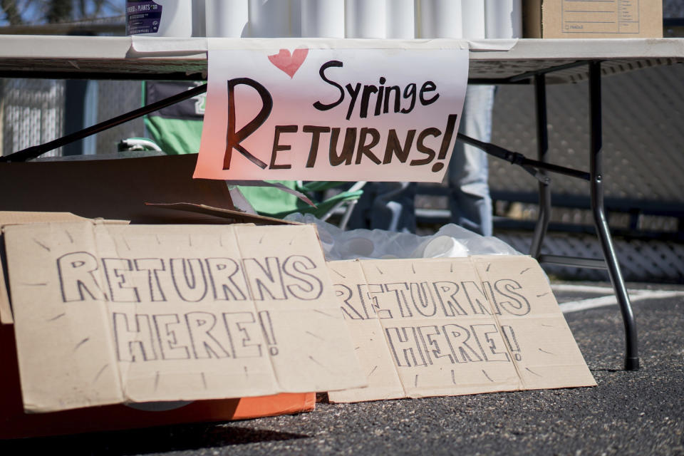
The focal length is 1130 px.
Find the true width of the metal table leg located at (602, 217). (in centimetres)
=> ~2.5 centimetres
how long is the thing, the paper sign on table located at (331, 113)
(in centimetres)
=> ~55.2 centimetres
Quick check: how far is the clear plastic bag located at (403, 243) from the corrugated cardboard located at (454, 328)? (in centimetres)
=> ~41.9 centimetres
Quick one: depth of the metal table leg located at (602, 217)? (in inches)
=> ~102.8 inches
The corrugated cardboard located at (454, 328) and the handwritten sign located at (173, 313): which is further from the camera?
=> The corrugated cardboard
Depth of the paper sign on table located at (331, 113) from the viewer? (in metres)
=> ~2.424 metres
